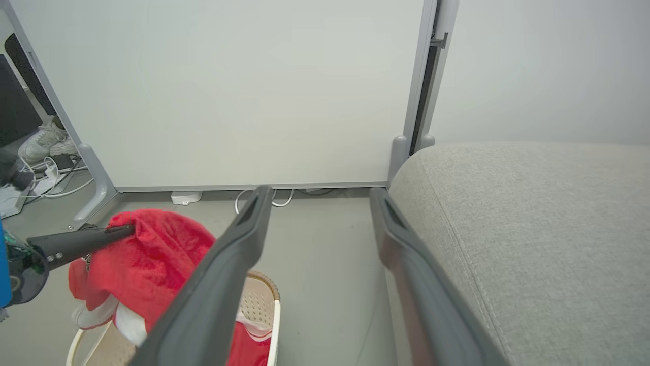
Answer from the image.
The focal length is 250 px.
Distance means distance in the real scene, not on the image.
The straight-line distance between the point at 286,170 and the point at 199,61 is 36.4 cm.
In camera coordinates, the pale partition panel at 229,92 has a depth of 63.4 cm.
When the point at 286,170 and the point at 195,63 are compared by camera distance, the farther is the point at 286,170.
